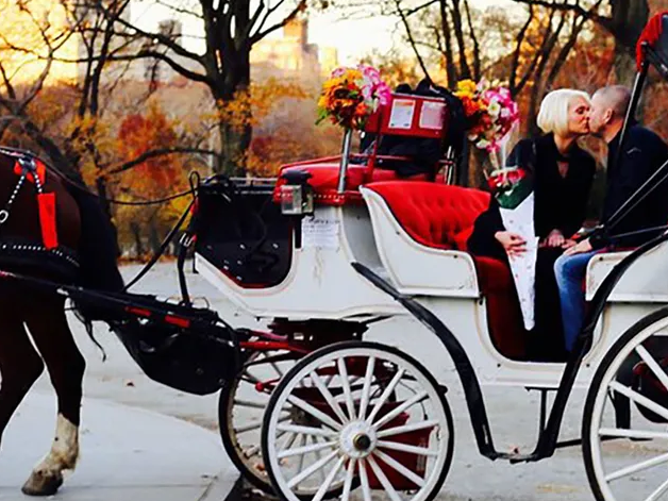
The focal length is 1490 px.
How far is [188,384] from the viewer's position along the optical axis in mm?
7478

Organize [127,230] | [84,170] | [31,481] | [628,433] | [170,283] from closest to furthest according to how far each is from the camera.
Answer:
[628,433] → [31,481] → [170,283] → [84,170] → [127,230]

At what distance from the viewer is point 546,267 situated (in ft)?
22.1

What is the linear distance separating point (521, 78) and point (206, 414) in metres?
26.8

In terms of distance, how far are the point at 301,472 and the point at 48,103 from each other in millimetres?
30287

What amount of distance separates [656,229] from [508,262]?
771mm

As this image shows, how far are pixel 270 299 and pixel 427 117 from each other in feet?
4.26

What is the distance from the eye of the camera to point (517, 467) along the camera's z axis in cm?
878

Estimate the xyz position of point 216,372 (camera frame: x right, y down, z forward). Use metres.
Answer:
(-0.59, 0.61, 7.46)

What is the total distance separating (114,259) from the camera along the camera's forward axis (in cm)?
771

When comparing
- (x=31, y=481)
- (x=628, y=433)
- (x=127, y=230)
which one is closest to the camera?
(x=628, y=433)

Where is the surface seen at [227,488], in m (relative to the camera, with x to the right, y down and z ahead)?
(-0.55, 1.22, 7.62)

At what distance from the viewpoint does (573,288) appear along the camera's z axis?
6.57 meters

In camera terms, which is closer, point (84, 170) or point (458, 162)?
point (458, 162)

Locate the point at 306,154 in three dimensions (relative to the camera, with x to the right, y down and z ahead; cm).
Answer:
(-84, -297, 4625)

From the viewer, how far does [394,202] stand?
6.95 meters

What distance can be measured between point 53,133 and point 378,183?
103 ft

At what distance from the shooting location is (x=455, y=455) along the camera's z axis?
926cm

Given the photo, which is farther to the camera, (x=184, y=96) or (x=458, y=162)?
(x=184, y=96)

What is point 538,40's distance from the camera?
37.8 meters

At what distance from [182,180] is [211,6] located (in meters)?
12.0

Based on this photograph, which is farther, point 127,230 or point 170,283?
point 127,230

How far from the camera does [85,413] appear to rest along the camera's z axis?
10.4m
